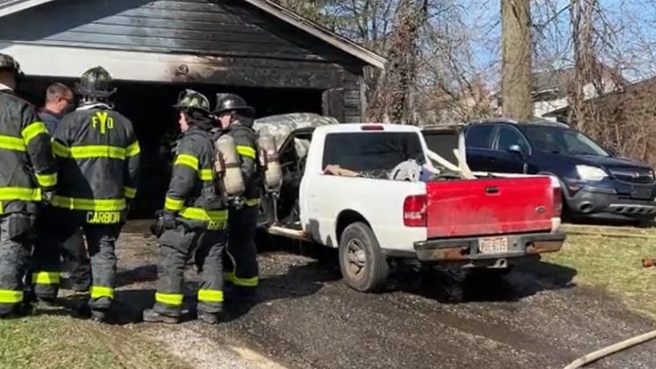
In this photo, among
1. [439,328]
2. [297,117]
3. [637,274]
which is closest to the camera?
[439,328]

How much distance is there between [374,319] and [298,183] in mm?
2912

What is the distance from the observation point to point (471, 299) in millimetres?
8298

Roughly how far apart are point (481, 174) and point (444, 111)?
19.4m

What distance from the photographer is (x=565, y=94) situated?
78.9 ft

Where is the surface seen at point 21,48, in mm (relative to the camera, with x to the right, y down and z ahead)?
(-5005, -2229, 12503)

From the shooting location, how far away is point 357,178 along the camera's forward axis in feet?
27.2

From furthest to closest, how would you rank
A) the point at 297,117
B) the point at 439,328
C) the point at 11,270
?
the point at 297,117 > the point at 439,328 > the point at 11,270

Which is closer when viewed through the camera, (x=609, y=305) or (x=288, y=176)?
(x=609, y=305)

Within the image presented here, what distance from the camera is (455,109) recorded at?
27.6 m

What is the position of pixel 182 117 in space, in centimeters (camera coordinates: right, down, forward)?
(-128, -59, 683)

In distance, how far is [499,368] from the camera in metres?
5.99

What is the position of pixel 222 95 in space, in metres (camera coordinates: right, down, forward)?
(-1.00, -0.85, 7.37)

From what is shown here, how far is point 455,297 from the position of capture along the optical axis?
8248 mm

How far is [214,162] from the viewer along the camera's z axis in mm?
6632

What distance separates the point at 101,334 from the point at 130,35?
8.37 metres

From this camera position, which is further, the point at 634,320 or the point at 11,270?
the point at 634,320

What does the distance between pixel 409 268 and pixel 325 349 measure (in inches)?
137

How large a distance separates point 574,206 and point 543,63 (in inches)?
484

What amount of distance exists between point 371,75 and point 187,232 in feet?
76.6

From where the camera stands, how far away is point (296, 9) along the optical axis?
23.3 metres

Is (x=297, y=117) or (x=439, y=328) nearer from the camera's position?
(x=439, y=328)

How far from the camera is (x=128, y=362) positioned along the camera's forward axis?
5461 millimetres
